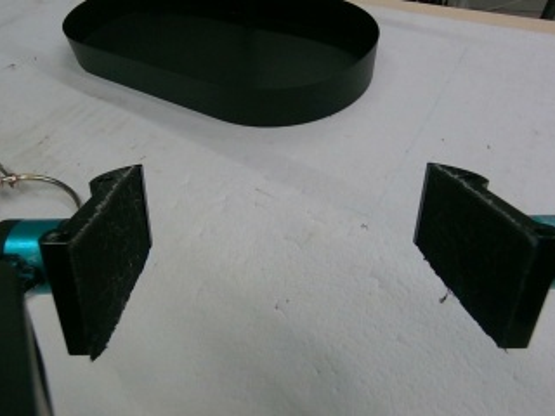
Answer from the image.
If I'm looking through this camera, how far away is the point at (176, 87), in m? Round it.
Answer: 0.27 metres
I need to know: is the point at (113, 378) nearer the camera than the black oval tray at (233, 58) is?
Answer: Yes
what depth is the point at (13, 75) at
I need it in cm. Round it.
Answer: 34 centimetres
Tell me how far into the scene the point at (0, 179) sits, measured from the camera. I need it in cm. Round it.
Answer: 23 centimetres
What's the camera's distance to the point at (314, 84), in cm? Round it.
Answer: 24 centimetres
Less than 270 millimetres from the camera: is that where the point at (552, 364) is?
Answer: Yes
